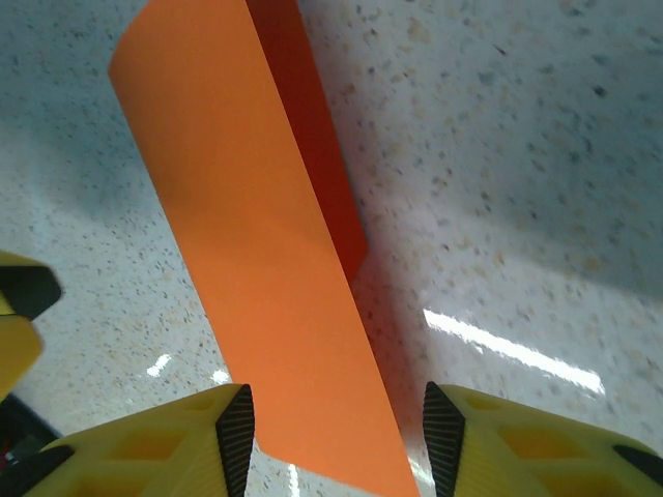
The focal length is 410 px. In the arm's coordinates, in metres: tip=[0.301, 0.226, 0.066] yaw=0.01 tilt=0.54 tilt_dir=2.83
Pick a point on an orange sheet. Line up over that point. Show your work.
Orange sheet: pixel (192, 78)
Going straight down, the gripper lands at: (420, 307)
Offset right in the picture ≈ -0.075 m
Offset up in the picture ≈ 0.077 m
Picture right, in the arm's axes = (cos(yaw), sin(yaw)) = (cos(0.01), sin(0.01)) = (1.000, 0.010)
Picture up, in the arm's axes = (-sin(yaw), cos(yaw)) = (-0.010, 1.000)
Move = offset right · picture right + offset up · picture up = -0.075 · (1.000, 0.010) + 0.077 · (-0.010, 1.000) = (-0.076, 0.076) m
New position = tip + move = (0.301, 0.226) + (-0.076, 0.076) = (0.225, 0.302) m
Distance to move = √((-0.076)² + 0.076²) = 0.107 m
Lined up before the move (within 0.02 m)? 0.107 ≥ 0.02, so no
